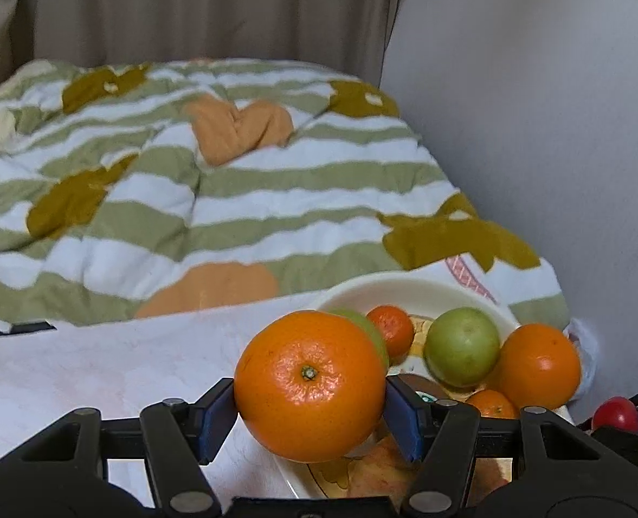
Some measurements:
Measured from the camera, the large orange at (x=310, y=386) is 13 centimeters away.
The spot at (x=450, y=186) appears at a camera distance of 72 centimeters.
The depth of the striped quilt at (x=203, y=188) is 67 centimeters.
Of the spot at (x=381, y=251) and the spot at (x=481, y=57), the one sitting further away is the spot at (x=481, y=57).
